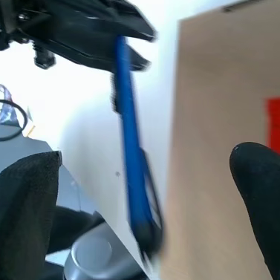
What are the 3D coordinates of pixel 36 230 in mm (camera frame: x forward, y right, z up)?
(74, -26, -23)

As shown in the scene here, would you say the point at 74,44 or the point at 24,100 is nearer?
the point at 74,44

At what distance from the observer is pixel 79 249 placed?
41.8 centimetres

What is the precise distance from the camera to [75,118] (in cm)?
33.1

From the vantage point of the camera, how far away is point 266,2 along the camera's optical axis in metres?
0.144

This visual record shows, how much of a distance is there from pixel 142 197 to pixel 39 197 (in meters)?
0.034

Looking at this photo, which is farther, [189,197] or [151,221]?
[189,197]

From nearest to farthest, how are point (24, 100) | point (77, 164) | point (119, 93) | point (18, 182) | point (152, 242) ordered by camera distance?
point (18, 182), point (152, 242), point (119, 93), point (77, 164), point (24, 100)

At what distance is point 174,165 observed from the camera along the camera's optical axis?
0.546 feet

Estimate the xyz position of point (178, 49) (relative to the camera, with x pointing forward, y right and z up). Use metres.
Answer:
(0.175, 0.023, 0.055)

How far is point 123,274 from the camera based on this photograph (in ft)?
1.329

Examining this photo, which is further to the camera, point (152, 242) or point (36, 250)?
point (152, 242)

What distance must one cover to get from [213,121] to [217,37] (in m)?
0.047

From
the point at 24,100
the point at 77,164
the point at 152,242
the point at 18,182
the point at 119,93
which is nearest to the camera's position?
the point at 18,182

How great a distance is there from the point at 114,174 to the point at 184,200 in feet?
0.416

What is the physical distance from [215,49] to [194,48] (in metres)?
0.014

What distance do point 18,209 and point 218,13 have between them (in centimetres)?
14.8

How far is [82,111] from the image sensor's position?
324 mm

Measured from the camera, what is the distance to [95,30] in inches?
5.16

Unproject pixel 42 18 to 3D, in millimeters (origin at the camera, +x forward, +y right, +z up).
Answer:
(149, -51, 64)

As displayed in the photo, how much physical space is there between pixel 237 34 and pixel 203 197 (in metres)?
0.087

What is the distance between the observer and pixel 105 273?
395 mm

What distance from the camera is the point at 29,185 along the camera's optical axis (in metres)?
0.071
